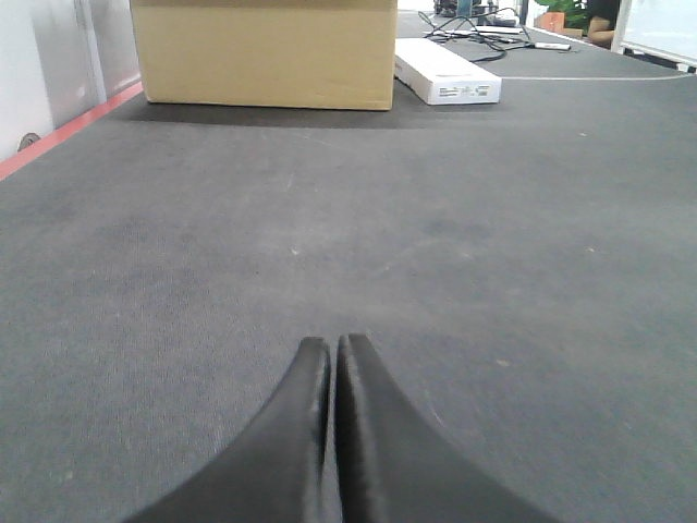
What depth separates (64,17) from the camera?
0.953 meters

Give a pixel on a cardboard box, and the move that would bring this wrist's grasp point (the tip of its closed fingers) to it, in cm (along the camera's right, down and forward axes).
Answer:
(267, 56), offset (-12.1, -35.0, 83.7)

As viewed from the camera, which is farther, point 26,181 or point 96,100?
point 96,100

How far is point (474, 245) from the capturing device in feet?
1.702

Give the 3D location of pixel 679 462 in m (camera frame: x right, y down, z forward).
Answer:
(0.188, 0.124, 0.296)

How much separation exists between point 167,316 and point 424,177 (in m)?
0.392

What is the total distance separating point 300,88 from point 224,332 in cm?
67.8

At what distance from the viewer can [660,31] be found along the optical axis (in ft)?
4.954

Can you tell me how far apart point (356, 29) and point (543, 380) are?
0.738 meters

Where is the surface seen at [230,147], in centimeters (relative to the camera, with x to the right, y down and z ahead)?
(-15.4, -13.0, 78.9)

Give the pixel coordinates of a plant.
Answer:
(570, 12)

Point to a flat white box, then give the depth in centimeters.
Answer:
(447,76), 105.0 centimeters

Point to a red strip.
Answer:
(65, 133)

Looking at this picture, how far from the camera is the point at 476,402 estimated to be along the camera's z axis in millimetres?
334

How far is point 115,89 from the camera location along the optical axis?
1.135 m

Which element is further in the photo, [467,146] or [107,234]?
[467,146]

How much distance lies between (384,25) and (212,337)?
2.328 ft

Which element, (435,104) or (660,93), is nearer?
(435,104)

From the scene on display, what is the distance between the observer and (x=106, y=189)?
2.088 ft

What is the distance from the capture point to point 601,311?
42.4 cm

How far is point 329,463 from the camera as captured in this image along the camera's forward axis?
290 millimetres
